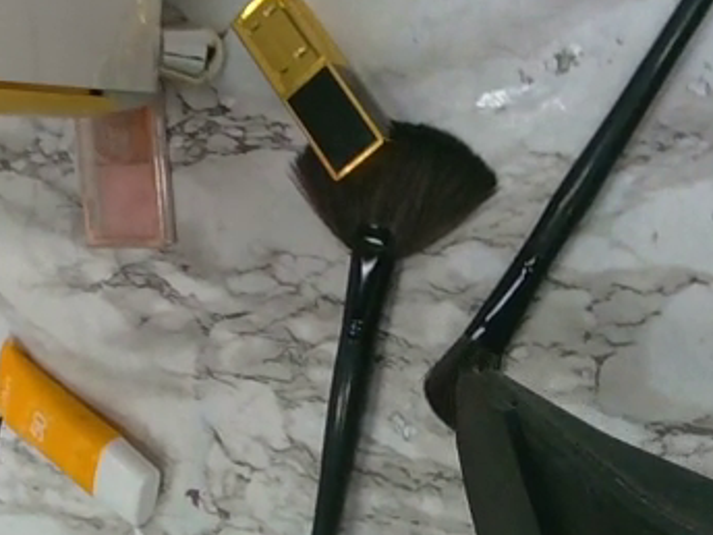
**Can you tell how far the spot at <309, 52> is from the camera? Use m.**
About 0.290m.

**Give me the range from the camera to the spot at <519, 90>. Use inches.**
Its depth is about 11.2in.

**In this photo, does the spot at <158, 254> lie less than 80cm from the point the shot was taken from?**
yes

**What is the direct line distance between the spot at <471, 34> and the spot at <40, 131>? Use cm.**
I'd say 21.5cm.

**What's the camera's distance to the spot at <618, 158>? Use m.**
0.274m, roughly.

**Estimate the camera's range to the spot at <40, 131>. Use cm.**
About 38.2cm.

